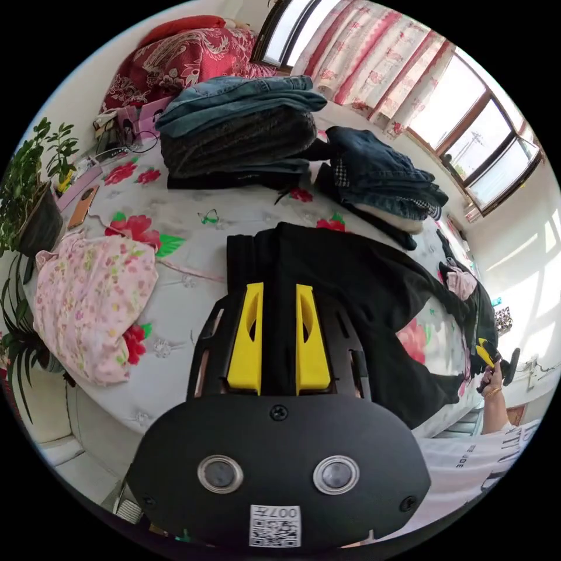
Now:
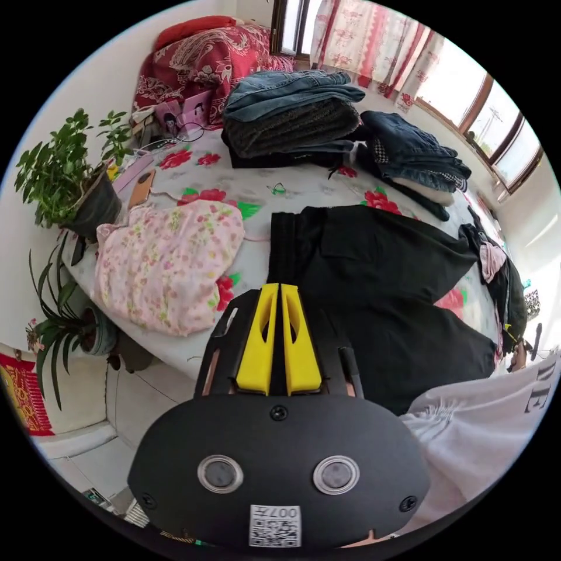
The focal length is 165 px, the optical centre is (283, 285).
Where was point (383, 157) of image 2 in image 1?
[343, 180]
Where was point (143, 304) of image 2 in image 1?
[66, 351]
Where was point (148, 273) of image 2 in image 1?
[66, 318]
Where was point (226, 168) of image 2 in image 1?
[161, 188]
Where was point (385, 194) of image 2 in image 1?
[343, 222]
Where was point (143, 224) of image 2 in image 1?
[67, 259]
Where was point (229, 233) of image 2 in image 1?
[135, 280]
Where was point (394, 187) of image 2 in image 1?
[355, 213]
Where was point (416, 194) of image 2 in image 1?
[381, 221]
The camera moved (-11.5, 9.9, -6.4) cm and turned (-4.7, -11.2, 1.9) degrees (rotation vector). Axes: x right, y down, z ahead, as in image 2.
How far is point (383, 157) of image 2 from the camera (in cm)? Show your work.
In image 1: (343, 180)
Lens distortion: too large to triangulate
Depth ≈ 45.2 cm
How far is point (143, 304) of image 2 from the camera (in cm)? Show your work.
In image 1: (66, 351)
Lens distortion: too large to triangulate
Depth ≈ 28.9 cm
